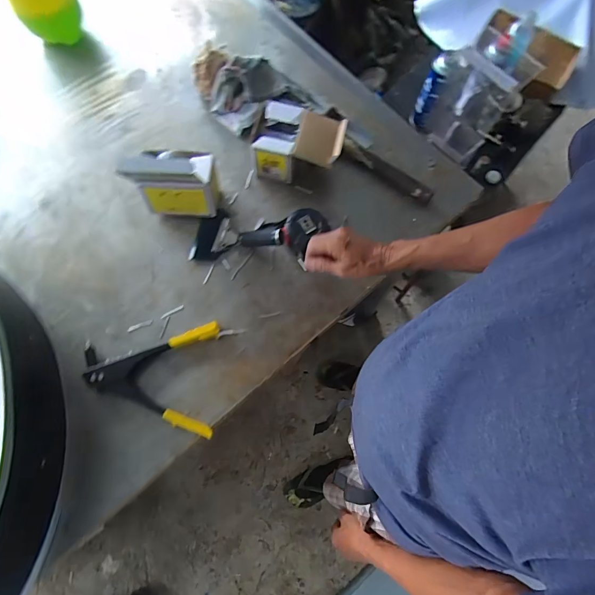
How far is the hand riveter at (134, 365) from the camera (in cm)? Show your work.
Edge pixels: (86, 348), (211, 436)
Actual size: about 26.3 cm
Size in pixels = sqrt((211 - 86)^2 + (436 - 348)^2) = 153 px
Focal length: about 370 px
Distance from the camera = focal length * actual size / size in pixels = 370 * 26.3 / 153 = 63.6 cm
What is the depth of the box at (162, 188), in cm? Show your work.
Edge pixels: (116, 172), (217, 179)
Actual size: about 18.1 cm
Size in pixels = sqrt((217 - 116)^2 + (179 - 172)^2) = 101 px
Distance from the camera = focal length * actual size / size in pixels = 370 * 18.1 / 101 = 66.3 cm
